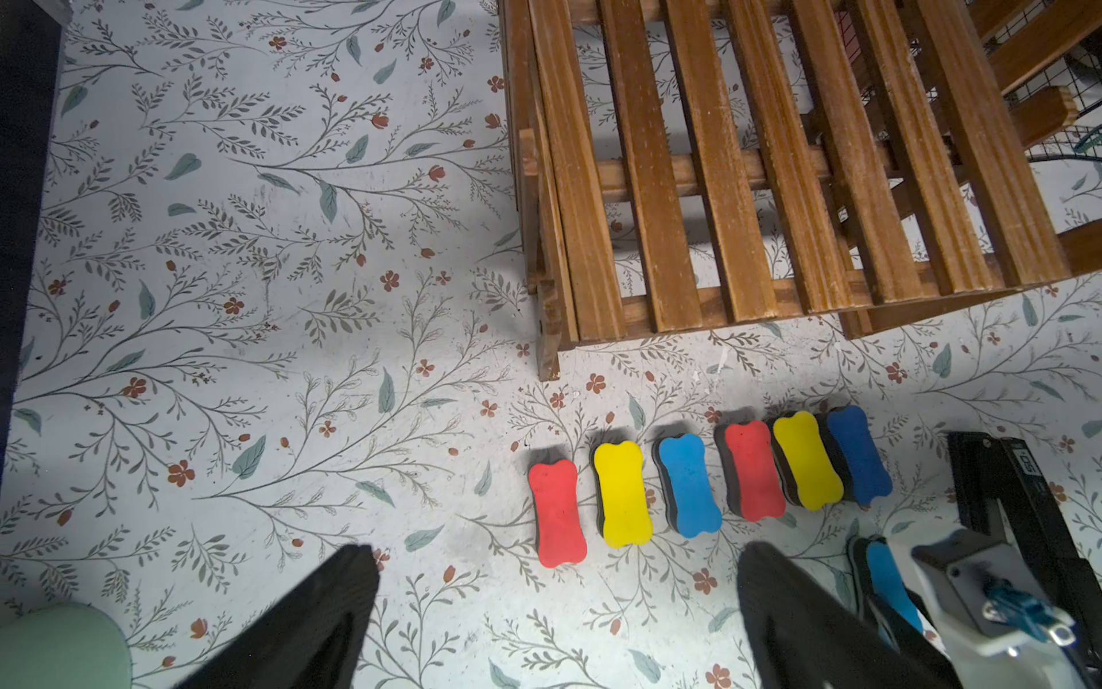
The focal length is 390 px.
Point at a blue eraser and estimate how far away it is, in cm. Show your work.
Location: (694, 515)
Endpoints: (665, 491), (708, 481)
Size in the image = √((708 - 665)² + (491 - 481)²) = 44 px
Real size ≈ 3.5 cm
Distance from the camera = focal length · real size / size in the image = 390 · 3.5 / 44 = 31.0 cm
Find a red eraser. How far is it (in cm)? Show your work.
Location: (553, 479)
Endpoints: (536, 516), (578, 511)
Size in the image = √((578 - 536)² + (516 - 511)²) = 42 px
Real size ≈ 3.1 cm
Distance from the camera = focal length · real size / size in the image = 390 · 3.1 / 42 = 28.8 cm
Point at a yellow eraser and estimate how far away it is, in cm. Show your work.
Location: (617, 460)
Endpoints: (600, 497), (645, 491)
Size in the image = √((645 - 600)² + (497 - 491)²) = 45 px
Real size ≈ 3.5 cm
Distance from the camera = focal length · real size / size in the image = 390 · 3.5 / 45 = 30.3 cm
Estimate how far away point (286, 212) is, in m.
0.342
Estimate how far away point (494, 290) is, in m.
0.340
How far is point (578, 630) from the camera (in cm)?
29.2
